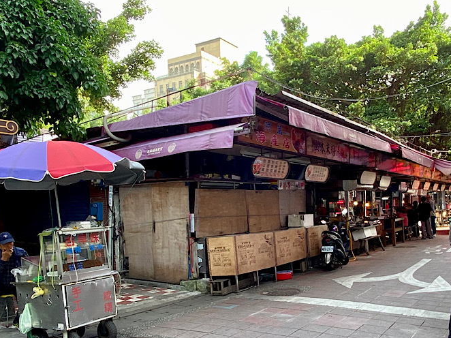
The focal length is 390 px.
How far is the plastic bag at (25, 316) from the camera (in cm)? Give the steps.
Edge pixels: (25, 304), (25, 334)
True size: about 39.3 cm
Size in the image = 334 - 304 = 30 px
Distance = focal length * true size / size in the image = 390 * 39.3 / 30 = 510.9 cm
